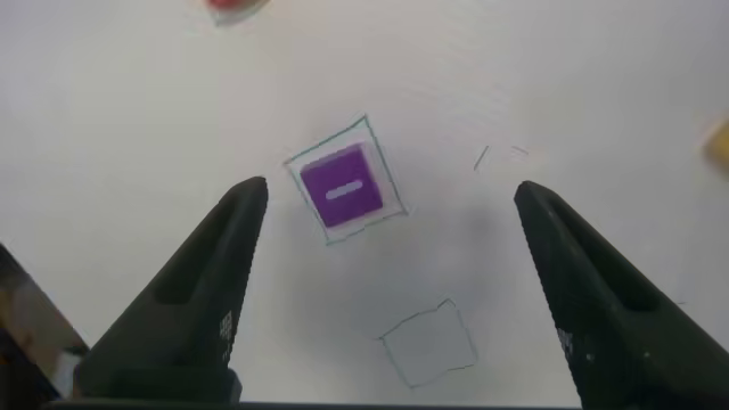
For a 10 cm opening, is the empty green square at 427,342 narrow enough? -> Yes.
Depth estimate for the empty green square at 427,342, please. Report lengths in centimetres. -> 21.8 cm.
